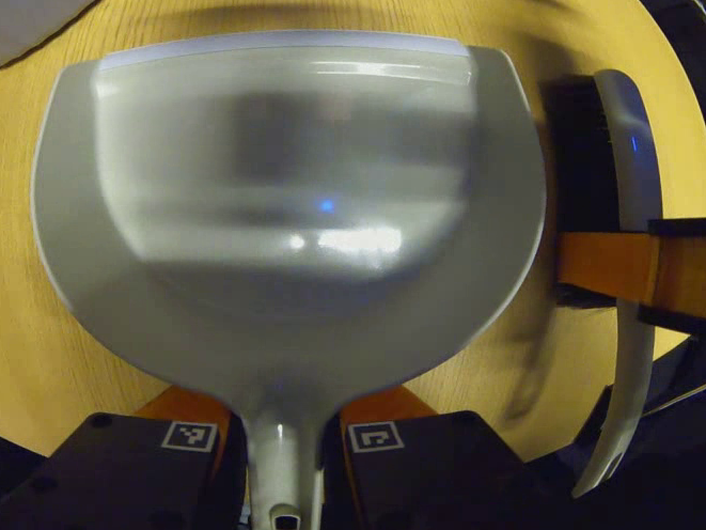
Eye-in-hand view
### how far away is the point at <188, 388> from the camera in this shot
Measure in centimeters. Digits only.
9.4

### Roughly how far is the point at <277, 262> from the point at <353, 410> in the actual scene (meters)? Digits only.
0.066

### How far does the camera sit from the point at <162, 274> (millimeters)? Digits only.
116

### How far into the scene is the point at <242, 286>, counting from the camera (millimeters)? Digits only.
122

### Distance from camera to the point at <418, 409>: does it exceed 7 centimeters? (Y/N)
Y

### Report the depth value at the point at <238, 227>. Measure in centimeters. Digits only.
11.6

